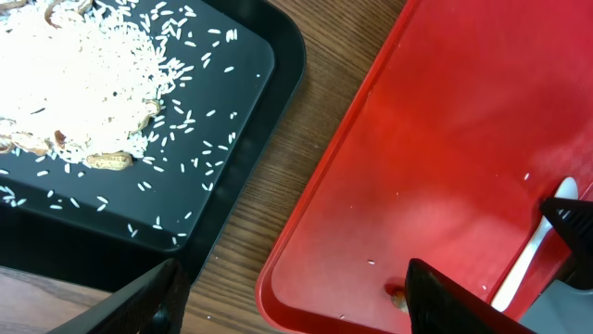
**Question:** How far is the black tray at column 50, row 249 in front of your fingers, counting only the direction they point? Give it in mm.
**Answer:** 67 mm or so.

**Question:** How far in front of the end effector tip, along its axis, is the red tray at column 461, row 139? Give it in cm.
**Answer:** I'd say 16.5 cm.

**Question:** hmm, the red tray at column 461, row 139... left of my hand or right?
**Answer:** Right for the red tray at column 461, row 139.

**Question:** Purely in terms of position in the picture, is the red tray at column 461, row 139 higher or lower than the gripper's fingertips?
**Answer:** In the picture, the red tray at column 461, row 139 appears higher than the gripper's fingertips.

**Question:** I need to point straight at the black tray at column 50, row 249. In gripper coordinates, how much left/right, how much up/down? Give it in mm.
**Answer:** The gripper should go 147 mm to the left and 50 mm down.

